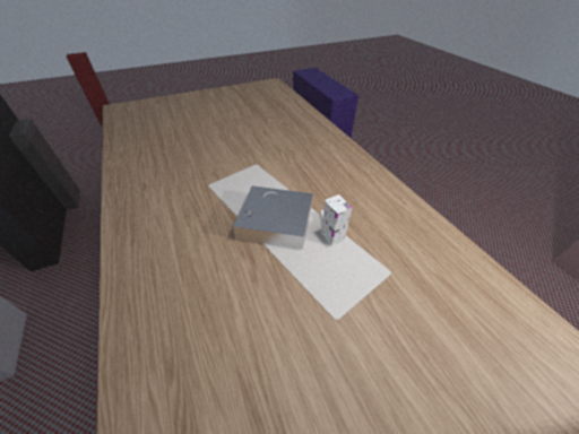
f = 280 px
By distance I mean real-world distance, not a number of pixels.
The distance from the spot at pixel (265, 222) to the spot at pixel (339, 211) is 209 mm.
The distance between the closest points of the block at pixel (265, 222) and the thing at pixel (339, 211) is 41 mm.
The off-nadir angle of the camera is 45°.
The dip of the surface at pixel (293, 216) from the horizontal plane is 0°.
